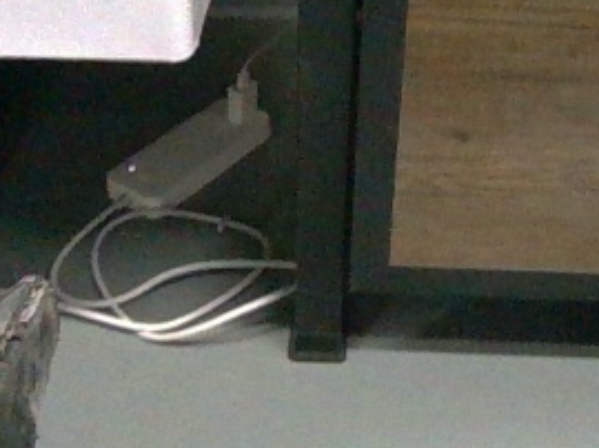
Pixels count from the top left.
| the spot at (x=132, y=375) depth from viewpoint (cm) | 83.4 |
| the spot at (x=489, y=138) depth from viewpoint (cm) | 66.4 |
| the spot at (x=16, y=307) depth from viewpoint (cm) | 9.2 |
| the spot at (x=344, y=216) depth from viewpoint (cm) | 73.1 |
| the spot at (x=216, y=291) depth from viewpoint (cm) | 88.9 |
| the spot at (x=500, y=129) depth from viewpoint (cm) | 65.9 |
